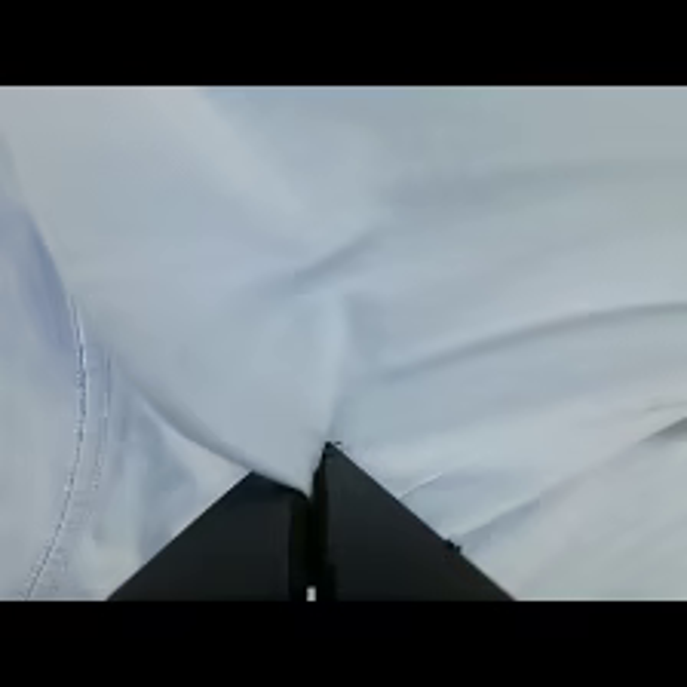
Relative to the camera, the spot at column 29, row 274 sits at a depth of 201 mm.
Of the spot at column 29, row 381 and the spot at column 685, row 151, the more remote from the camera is the spot at column 685, row 151.
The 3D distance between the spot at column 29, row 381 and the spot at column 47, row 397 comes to 7 mm.
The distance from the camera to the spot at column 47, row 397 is 215 mm.
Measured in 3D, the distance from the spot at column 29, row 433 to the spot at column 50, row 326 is 34 mm.
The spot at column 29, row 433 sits 217 mm from the camera.
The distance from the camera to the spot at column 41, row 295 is 204 mm.
